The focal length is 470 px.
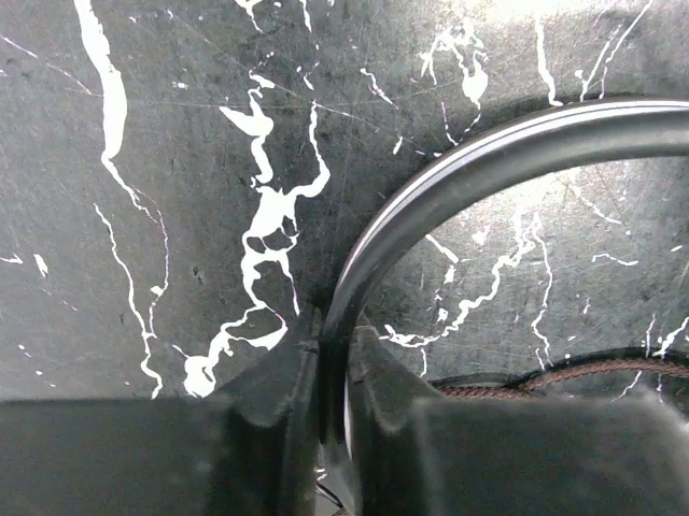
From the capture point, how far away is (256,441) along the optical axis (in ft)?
0.143

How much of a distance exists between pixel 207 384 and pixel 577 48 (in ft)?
0.503

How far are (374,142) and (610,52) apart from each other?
0.195 ft

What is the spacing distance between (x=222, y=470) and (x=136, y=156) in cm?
11.4

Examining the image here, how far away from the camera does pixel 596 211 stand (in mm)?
129

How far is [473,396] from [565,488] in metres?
0.142

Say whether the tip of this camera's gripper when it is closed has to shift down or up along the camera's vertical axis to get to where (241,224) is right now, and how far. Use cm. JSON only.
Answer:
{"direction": "up", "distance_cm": 2.9}

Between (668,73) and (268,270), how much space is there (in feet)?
0.381

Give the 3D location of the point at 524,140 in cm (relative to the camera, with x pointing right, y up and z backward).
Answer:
(3.9, 2.6, -10.2)

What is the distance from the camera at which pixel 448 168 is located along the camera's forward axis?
0.111m

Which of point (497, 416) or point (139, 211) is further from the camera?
point (139, 211)

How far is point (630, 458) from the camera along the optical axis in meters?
0.031

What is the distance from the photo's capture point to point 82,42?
114mm

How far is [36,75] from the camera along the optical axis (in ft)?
0.387

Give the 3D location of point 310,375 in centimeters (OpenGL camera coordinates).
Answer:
(-0.7, -2.3, -9.2)

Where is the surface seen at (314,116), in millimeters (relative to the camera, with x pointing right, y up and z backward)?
(-8, 36, -120)

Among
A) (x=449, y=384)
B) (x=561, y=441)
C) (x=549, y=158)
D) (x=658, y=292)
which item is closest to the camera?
(x=561, y=441)

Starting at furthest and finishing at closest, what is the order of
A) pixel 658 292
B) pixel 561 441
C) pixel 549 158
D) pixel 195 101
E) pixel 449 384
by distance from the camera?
pixel 449 384, pixel 658 292, pixel 195 101, pixel 549 158, pixel 561 441

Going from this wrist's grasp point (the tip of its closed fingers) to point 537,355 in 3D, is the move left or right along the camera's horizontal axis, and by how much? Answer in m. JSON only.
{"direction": "right", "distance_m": 0.068}

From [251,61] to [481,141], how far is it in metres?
0.059

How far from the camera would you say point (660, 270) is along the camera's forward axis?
0.450 feet

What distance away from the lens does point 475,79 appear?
0.114 m

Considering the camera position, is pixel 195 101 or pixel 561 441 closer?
pixel 561 441

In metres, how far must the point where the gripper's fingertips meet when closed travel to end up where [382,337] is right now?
0.018

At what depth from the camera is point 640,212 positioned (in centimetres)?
12.9

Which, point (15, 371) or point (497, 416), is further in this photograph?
point (15, 371)

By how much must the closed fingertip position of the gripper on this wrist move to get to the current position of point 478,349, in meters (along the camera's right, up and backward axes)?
(0.048, -0.011, -0.006)
